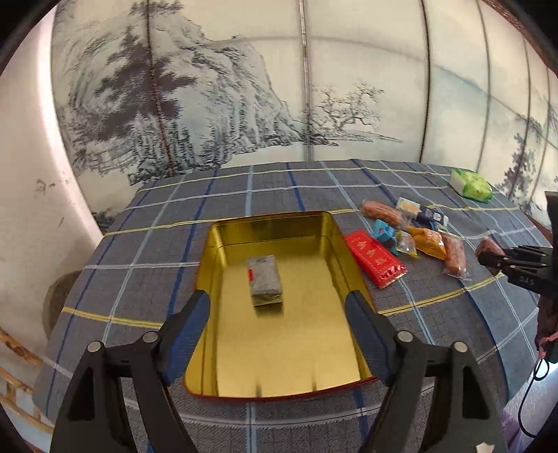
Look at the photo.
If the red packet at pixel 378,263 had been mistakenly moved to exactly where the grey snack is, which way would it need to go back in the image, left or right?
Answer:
right
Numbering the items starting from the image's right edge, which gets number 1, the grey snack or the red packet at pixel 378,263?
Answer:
the red packet
